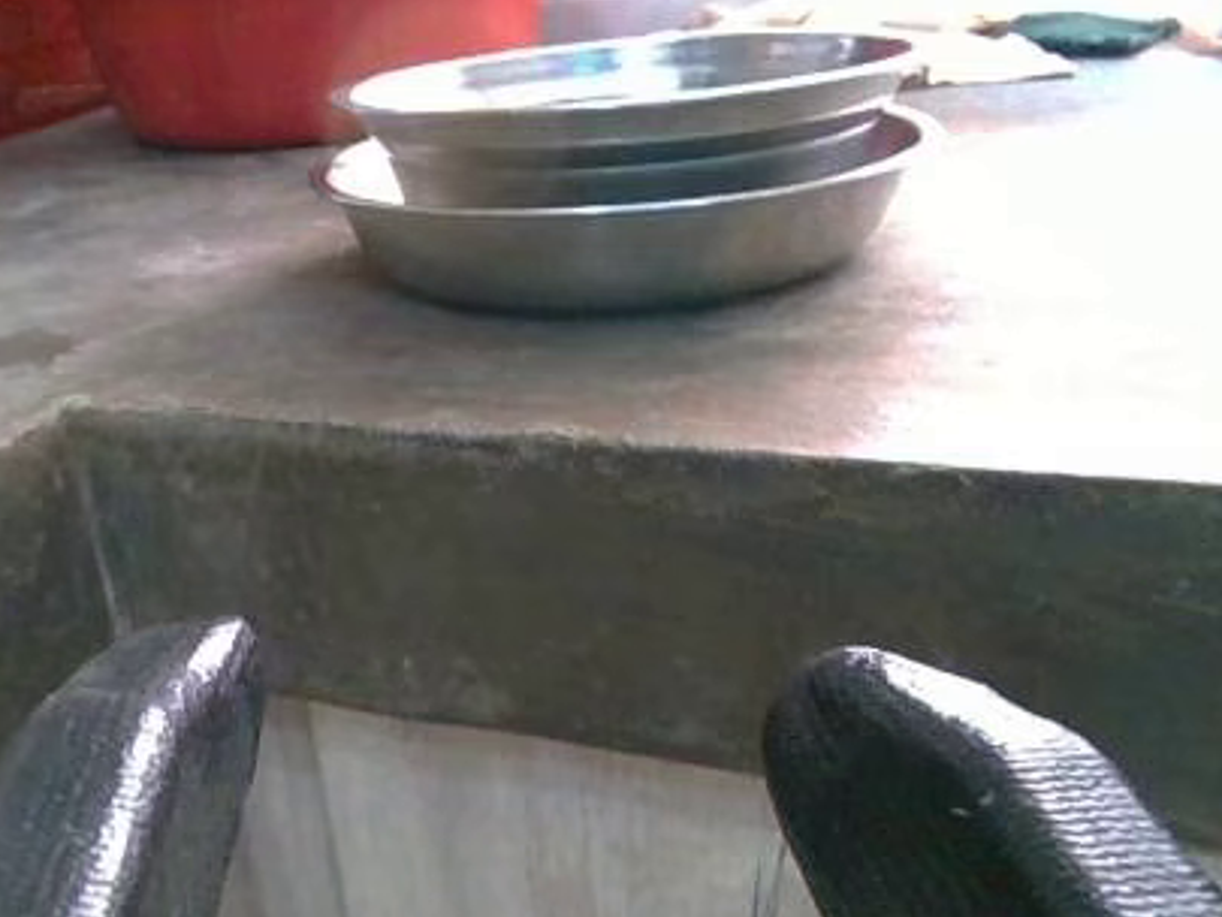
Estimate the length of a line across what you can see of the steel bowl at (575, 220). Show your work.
Physical size ≈ 13.4 cm
Edge pixels: (357, 235), (887, 201)
Size in the image = √((887 - 357)² + (235 - 201)²) = 531 px
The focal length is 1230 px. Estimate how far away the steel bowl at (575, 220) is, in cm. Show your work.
Distance = focal length · physical size / size in the image = 1230 · 13.4 / 531 = 31.0 cm
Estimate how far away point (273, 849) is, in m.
0.369
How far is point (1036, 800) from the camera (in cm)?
7.1
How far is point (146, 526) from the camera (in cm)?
29.6
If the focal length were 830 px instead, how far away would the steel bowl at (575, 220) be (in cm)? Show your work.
Distance = focal length · physical size / size in the image = 830 · 13.4 / 531 = 20.9 cm
